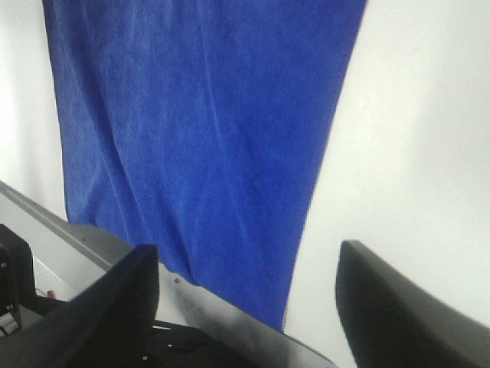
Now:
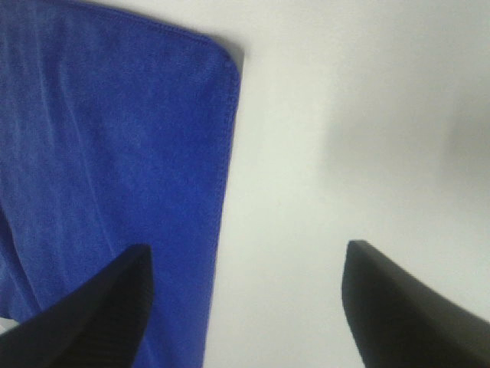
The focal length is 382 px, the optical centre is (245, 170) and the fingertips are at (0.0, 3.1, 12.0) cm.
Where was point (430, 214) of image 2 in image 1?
out of view
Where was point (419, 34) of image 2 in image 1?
out of view
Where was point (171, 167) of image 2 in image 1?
[297, 28]
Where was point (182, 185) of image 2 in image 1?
[306, 47]
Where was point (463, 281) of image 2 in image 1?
out of view
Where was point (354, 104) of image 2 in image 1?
out of view
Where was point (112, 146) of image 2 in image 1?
[234, 15]
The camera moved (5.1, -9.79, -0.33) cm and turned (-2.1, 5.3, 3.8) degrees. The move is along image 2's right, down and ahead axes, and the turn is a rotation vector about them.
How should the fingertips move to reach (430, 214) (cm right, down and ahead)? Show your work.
Match in image 1: out of view, so can't triangulate
Depth by eye: about 18.3 cm
Right of the camera = (x - centre x) * depth / focal length = (430 - 245) * 18.3 / 382 = 8.9 cm
Down from the camera = (y - centre y) * depth / focal length = (214 - 170) * 18.3 / 382 = 2.1 cm
From the fingertips = (right, down, depth) - fingertips = (8.9, 2.1, 18.3) - (0.0, 3.1, 12.0) = (8.9, -1.0, 6.3) cm
Is that point where the fingertips would close? no
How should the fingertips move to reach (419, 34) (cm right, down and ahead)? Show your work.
Match in image 1: out of view, so can't triangulate
Depth by eye: about 16.4 cm
Right of the camera = (x - centre x) * depth / focal length = (419 - 245) * 16.4 / 382 = 7.5 cm
Down from the camera = (y - centre y) * depth / focal length = (34 - 170) * 16.4 / 382 = -5.8 cm
From the fingertips = (right, down, depth) - fingertips = (7.5, -5.8, 16.4) - (0.0, 3.1, 12.0) = (7.5, -8.9, 4.4) cm
Is that point where the fingertips would close? no
